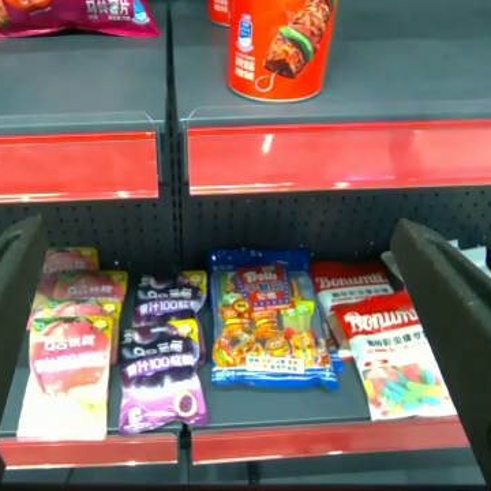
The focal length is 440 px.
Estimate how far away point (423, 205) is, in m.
0.735
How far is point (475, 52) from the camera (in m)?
0.363
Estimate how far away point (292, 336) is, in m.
0.617
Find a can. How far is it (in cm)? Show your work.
Position in the image: (281, 29)
Opposite edges: (229, 51), (328, 51)
Span in pixels = 328 − 229 = 99 px
Actual span ≈ 6.3 cm
Depth = focal length × actual span / span in pixels = 440 × 6.3 / 99 = 28.0 cm
